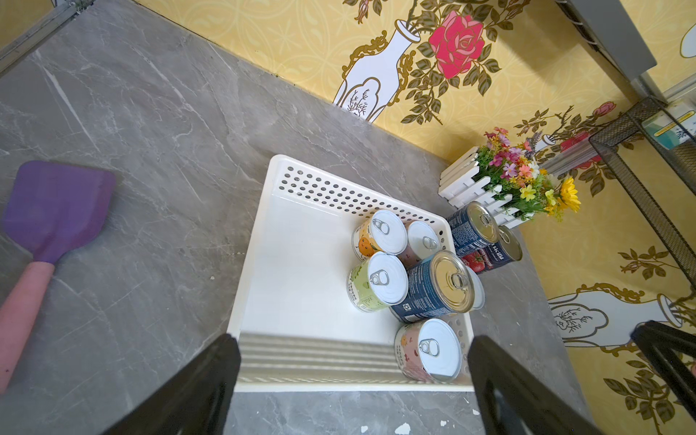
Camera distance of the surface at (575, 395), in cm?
Estimated at 55.7 cm.
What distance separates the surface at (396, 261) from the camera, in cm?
Close to 38.3 cm.
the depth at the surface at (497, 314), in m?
Estimated at 0.548 m.
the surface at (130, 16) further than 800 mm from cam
nope
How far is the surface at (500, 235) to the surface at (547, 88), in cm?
Around 39.1 cm, point to point.
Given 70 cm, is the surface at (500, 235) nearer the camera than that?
yep
